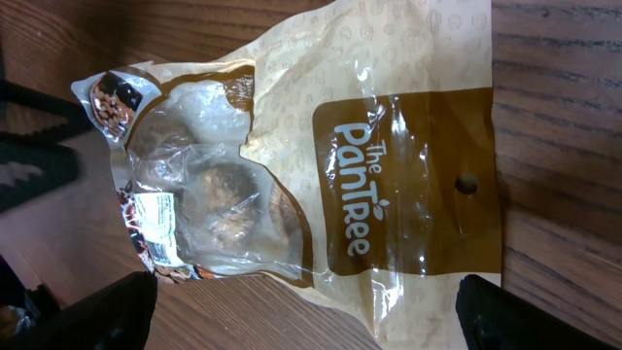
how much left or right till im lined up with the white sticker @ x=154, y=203 Left 0.092 metres.
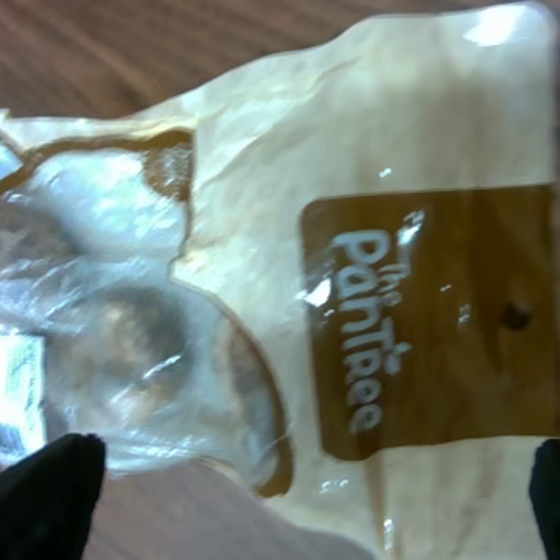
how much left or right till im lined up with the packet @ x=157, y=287 Left 0.048 metres.
